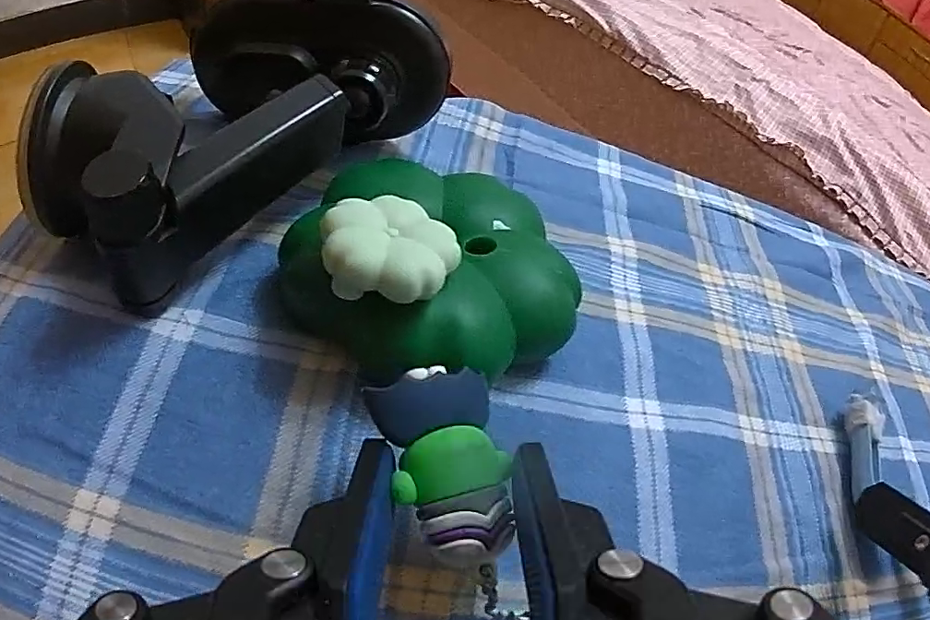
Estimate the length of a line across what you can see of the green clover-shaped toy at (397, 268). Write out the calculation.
Actual span ~ 9.2 cm
Edge pixels: (280, 271), (571, 266)
Span in pixels = sqrt((571 - 280)**2 + (271 - 266)**2) = 291 px
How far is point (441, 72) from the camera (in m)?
0.212
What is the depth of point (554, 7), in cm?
90.0
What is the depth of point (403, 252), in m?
0.143
